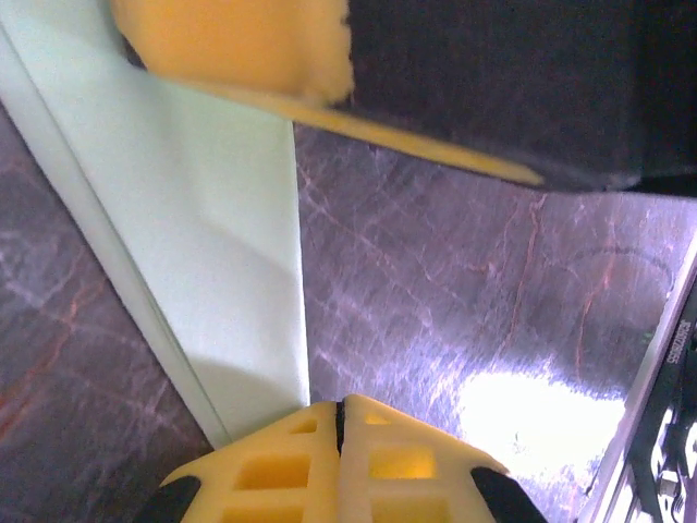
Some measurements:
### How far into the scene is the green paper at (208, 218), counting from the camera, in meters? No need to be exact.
0.08 m from the camera.

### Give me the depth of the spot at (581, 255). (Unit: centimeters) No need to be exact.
19 cm.

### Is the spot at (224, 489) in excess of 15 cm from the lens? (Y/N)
N

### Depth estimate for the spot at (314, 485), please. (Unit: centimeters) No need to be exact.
Estimated at 6 cm.

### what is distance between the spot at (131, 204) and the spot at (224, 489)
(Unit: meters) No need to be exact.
Roughly 0.05 m in a straight line.

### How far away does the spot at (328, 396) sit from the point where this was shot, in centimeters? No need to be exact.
10 cm, roughly.

